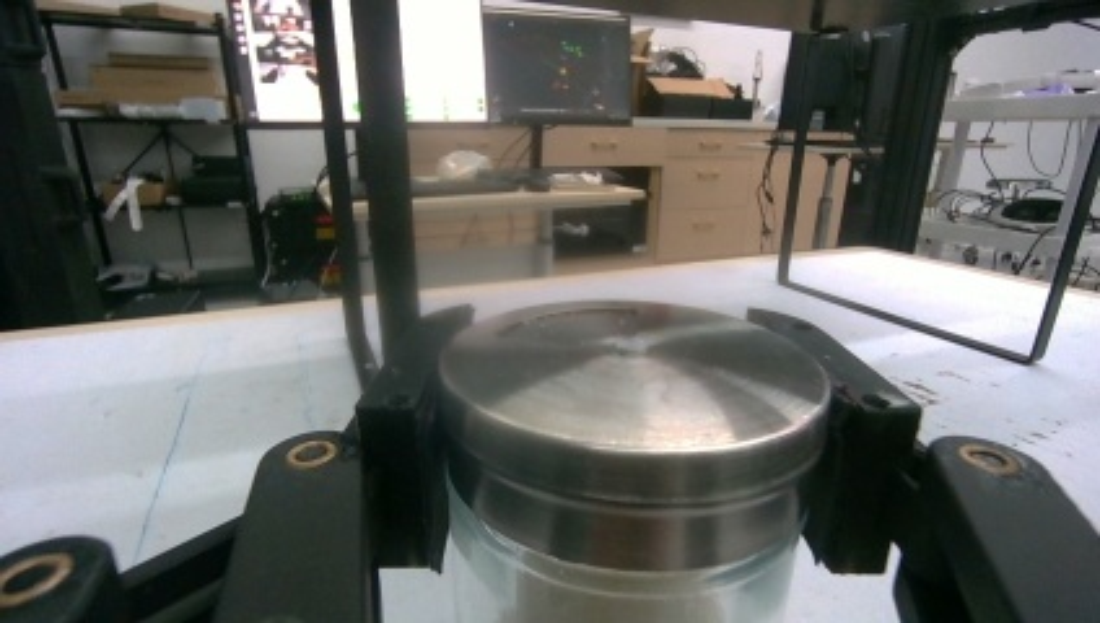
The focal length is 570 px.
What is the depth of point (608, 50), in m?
1.678
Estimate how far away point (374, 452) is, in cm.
7.2
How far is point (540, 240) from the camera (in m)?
1.829
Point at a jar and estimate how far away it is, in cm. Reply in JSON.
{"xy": [631, 411], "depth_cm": 7.1}
